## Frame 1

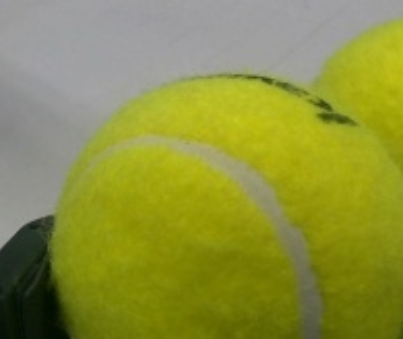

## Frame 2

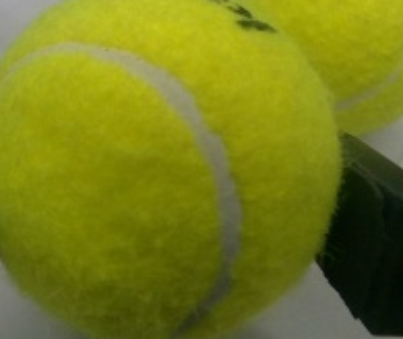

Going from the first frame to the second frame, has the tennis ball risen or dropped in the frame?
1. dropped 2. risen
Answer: 2.
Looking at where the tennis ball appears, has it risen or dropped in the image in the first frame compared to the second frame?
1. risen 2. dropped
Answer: 2.
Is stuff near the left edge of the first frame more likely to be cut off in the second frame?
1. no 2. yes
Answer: 2.
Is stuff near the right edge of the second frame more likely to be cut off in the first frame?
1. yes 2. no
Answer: 1.
